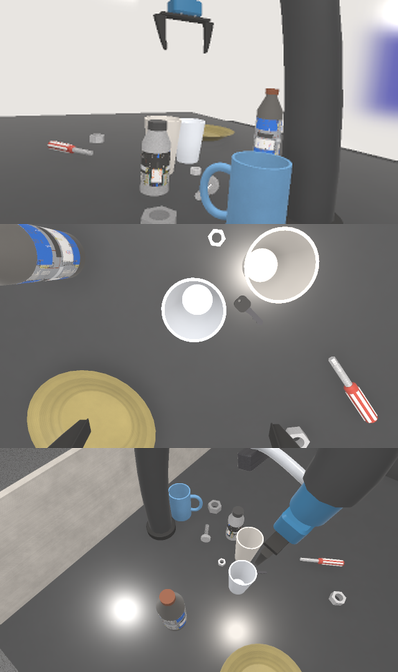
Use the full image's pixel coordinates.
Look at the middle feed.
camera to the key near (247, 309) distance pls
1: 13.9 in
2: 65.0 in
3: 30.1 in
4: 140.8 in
1
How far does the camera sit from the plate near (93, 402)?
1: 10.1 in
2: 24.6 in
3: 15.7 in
3
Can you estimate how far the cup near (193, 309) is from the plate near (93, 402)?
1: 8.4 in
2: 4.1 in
1
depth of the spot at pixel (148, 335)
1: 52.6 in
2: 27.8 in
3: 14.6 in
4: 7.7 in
3
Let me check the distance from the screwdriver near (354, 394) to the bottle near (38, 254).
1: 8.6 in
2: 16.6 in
2
